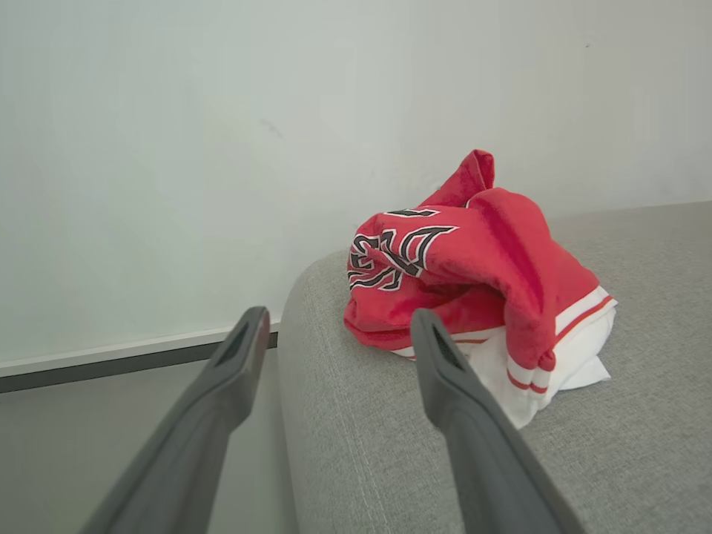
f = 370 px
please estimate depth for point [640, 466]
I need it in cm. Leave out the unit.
17.5

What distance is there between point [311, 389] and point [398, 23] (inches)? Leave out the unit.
20.4

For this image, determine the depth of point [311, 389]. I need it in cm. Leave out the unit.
28.7

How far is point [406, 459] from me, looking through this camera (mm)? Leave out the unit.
202

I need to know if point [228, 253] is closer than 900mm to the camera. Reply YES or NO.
YES.

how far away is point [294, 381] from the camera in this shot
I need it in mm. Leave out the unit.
317

